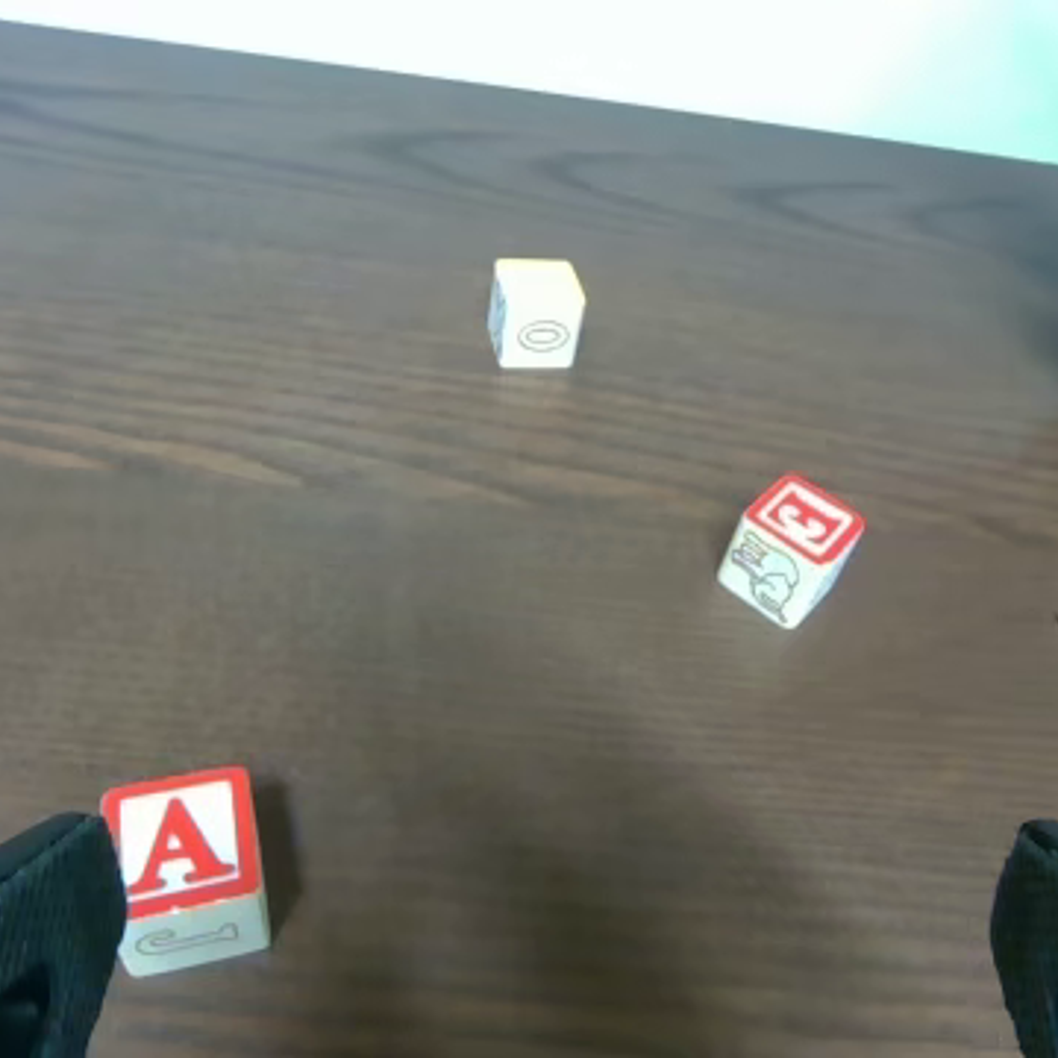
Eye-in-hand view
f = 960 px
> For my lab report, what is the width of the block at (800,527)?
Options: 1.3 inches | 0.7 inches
1.3 inches
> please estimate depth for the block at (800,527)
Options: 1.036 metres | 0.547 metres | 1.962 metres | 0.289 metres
0.289 metres
